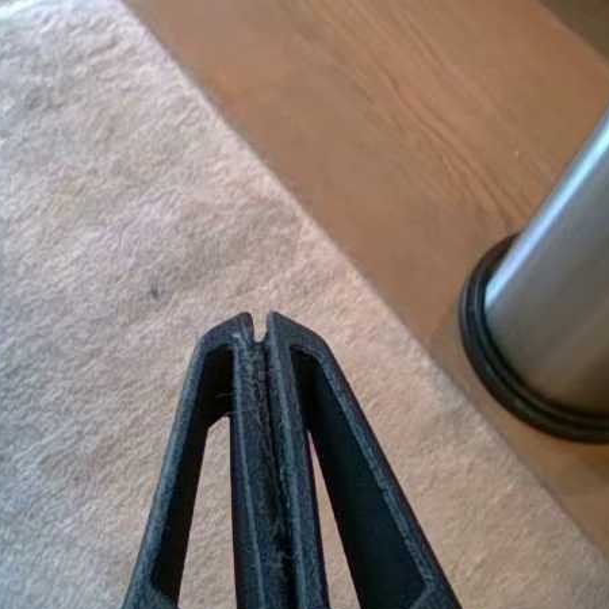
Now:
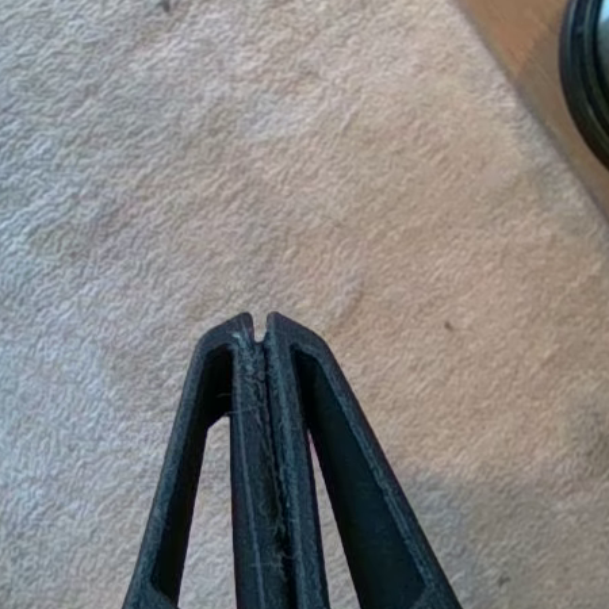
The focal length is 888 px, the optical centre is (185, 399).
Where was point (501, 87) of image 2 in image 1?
[417, 351]
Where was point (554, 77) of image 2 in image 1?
[457, 344]
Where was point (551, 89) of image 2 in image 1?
[456, 352]
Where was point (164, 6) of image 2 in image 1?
[153, 293]
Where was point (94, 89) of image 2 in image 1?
[97, 353]
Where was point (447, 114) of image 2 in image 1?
[377, 371]
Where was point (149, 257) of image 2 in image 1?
[140, 481]
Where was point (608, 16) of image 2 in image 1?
[490, 300]
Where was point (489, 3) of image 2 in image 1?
[402, 293]
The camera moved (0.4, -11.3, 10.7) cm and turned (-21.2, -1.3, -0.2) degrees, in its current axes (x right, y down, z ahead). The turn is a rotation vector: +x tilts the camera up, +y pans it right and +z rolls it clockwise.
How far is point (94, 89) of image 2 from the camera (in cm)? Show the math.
In image 1: (97, 353)
Lens distortion: small
Corrected for the turn = (97, 353) rotated by (21.2, 1.3, 0.2) degrees = (111, 1)
Parallax in y = 1 - 89 = -88 px
Pixels from centre = 1 - 399 = -398 px
Depth = (focal length · move down - pixels from centre · move ahead) / parallax = (888 · (-11.3) - (-398) · 10.7) / (-88) = (-10034.4 - (-4258.6)) / (-88) = -5775.8 / (-88) = 65.6 cm
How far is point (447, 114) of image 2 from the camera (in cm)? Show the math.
In image 1: (377, 371)
Lens distortion: small
Corrected for the turn = (377, 371) rotated by (21.2, 1.3, 0.2) degrees = (417, 22)
Parallax in y = 22 - 114 = -92 px
Pixels from centre = 22 - 399 = -377 px
Depth = (focal length · move down - pixels from centre · move ahead) / parallax = (888 · (-11.3) - (-377) · 10.7) / (-92) = (-10034.4 - (-4033.9)) / (-92) = -6000.5 / (-92) = 65.2 cm
